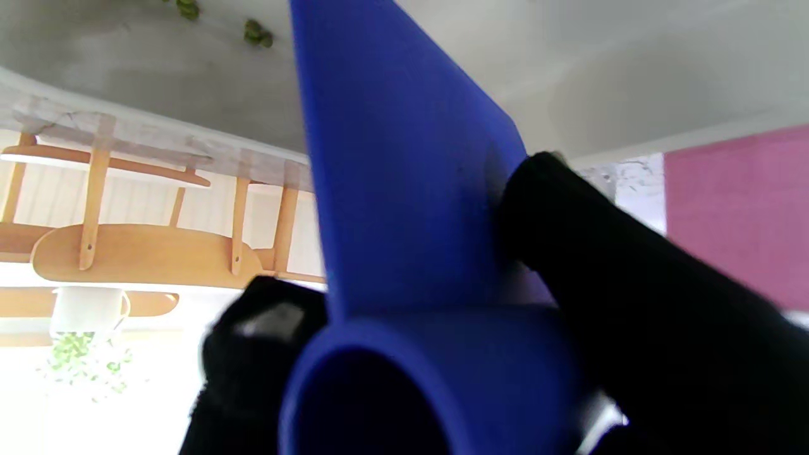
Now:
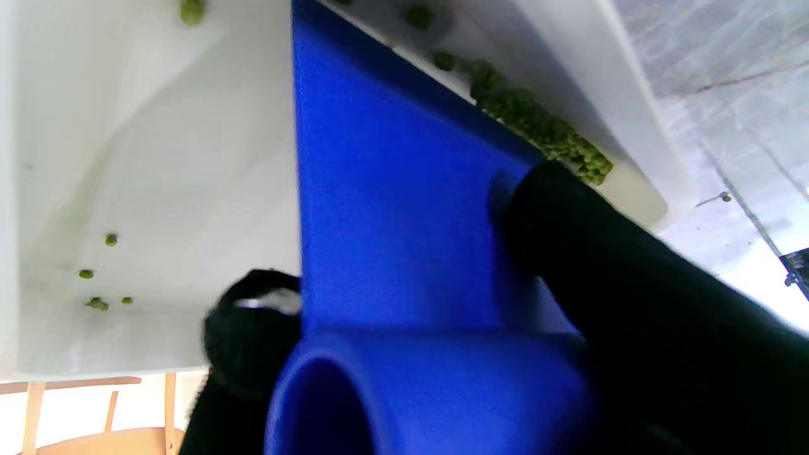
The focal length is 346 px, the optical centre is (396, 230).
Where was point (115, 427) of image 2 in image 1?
[181, 223]
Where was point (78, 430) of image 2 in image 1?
[142, 216]
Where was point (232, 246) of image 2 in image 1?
out of view
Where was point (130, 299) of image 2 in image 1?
out of view
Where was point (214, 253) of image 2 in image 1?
out of view
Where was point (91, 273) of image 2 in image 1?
out of view
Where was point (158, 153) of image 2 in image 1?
out of view
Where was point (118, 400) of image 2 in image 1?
[185, 196]
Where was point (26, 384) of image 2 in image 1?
[87, 154]
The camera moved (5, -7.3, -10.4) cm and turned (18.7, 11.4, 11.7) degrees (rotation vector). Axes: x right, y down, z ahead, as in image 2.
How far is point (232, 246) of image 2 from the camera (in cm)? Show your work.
In image 1: out of view, so can't triangulate
Depth by eye ≈ 18.1 cm
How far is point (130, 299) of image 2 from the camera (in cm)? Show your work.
In image 1: out of view, so can't triangulate
Depth by eye ≈ 20.8 cm
